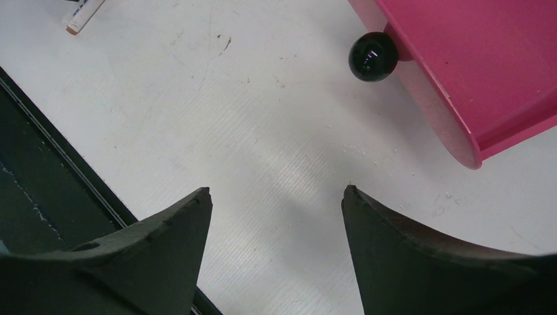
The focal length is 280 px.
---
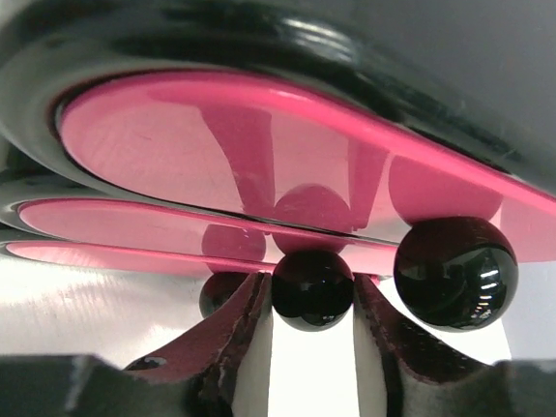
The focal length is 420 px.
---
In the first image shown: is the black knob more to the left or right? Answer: right
